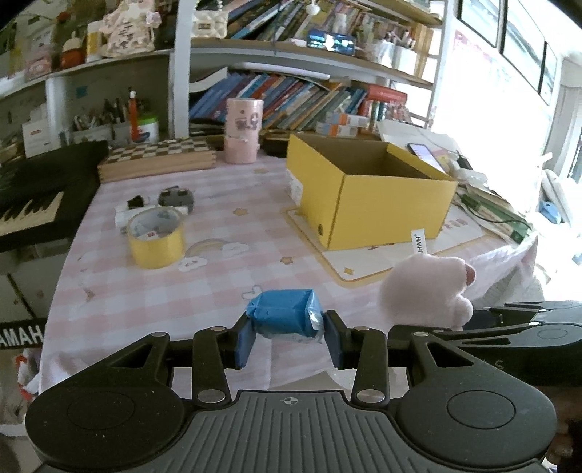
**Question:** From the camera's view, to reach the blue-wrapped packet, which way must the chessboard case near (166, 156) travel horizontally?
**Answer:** Right.

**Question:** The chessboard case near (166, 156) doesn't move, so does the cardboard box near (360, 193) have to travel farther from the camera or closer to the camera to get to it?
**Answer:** Farther.

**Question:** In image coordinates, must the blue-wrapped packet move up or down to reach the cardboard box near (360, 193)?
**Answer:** Up.

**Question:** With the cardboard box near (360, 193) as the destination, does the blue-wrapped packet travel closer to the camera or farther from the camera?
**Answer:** Farther.

